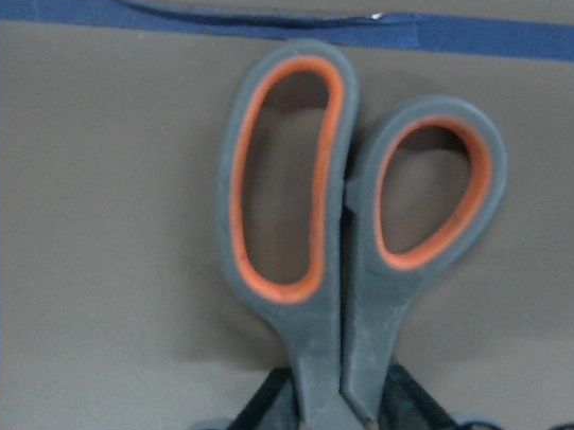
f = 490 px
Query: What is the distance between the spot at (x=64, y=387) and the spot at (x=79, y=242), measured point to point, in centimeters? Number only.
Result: 4.5
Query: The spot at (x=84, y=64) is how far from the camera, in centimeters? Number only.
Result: 13.6
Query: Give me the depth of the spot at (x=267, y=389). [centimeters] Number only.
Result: 13.8
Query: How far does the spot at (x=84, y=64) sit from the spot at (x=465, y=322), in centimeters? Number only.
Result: 13.2
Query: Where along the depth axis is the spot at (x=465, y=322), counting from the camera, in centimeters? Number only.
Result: 14.8
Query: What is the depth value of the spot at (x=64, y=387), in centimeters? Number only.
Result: 14.8
